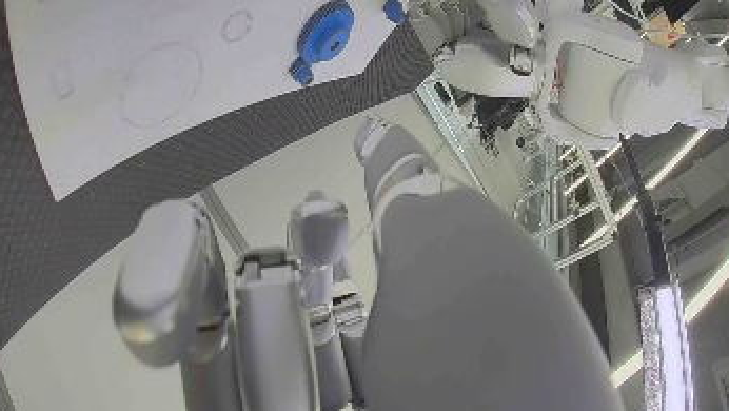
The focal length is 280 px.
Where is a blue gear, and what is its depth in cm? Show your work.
Location: (325, 34)
Edge pixels: (301, 59), (350, 9)
Span in the image = √((350 - 301)² + (59 - 9)²) = 70 px
Physical span ≈ 6.1 cm
Depth = focal length × physical span / span in the image = 280 × 6.1 / 70 = 24.4 cm
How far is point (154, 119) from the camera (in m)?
0.161
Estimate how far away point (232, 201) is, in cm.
95.9
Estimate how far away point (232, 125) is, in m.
0.266
